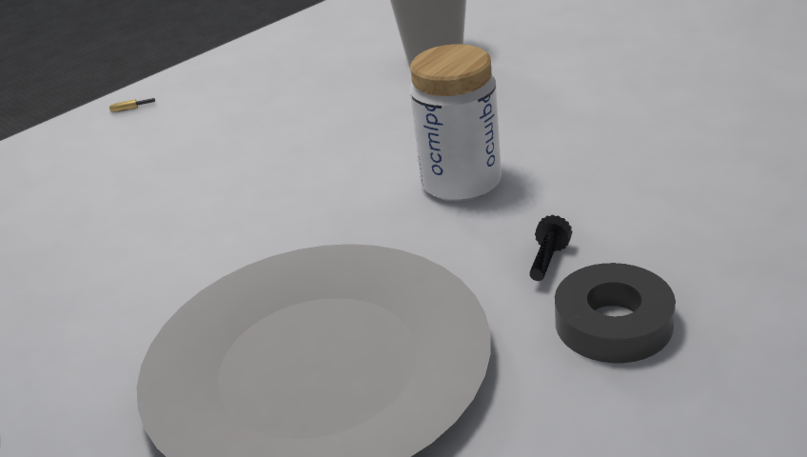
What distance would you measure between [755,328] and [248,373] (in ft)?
0.995

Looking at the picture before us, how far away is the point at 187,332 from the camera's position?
0.568m

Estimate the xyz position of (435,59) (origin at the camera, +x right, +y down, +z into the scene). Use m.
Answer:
(0.023, -0.121, 0.642)

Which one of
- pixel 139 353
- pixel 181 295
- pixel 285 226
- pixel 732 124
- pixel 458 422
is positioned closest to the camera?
pixel 458 422

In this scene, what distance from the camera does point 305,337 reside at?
0.564m

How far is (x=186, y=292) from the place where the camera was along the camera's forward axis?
2.044 feet

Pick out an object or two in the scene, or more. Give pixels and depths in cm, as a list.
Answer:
- bolt (549, 242): 59.5 cm

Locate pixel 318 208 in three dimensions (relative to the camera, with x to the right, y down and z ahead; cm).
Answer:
(-6.6, -1.5, 69.2)

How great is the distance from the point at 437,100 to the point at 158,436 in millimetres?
291

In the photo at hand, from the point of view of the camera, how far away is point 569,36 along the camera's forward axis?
90.0 centimetres

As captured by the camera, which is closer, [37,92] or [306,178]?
[306,178]

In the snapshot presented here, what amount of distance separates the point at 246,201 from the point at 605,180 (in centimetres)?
28.1

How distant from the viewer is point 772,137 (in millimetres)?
701

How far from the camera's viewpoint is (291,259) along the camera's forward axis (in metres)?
0.617

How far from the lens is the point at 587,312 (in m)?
0.530

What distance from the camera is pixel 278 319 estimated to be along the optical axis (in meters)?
0.581

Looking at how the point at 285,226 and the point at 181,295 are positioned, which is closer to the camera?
the point at 181,295

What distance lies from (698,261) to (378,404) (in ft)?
0.773
